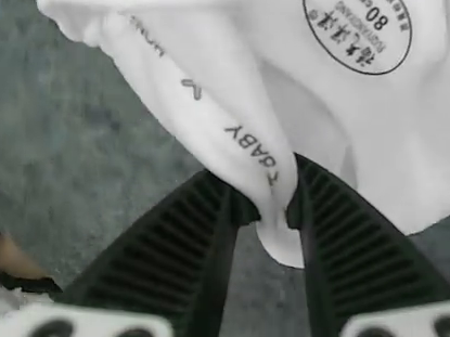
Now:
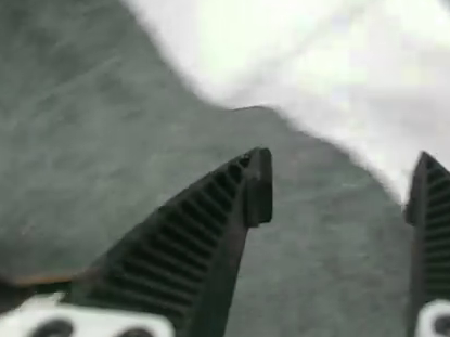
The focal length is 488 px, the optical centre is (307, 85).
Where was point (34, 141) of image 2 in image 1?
out of view
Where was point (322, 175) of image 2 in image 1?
hidden
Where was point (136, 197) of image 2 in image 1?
[3, 140]
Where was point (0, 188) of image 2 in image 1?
out of view
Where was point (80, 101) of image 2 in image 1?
out of view
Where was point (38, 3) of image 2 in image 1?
out of view
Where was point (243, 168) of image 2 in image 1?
on the gripper
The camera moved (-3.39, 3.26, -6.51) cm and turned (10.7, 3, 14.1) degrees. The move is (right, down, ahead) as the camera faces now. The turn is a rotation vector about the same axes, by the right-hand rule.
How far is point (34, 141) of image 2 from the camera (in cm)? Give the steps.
Match in image 1: out of view, so can't triangulate
Depth by eye: about 23.7 cm
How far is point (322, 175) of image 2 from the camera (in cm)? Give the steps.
Match in image 1: hidden, so can't triangulate
Depth by eye: about 25.1 cm
